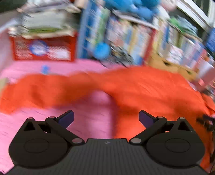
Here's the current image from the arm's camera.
The distance between the lens and the red box @ (44, 48) is 35 cm.
Along the camera's viewing axis, the spot at (122, 127) is 19 cm out.
The depth of the spot at (74, 24) exceeds that of the spot at (191, 105) by 6 cm.
Measured from the camera, the spot at (125, 29) is 40 cm away.
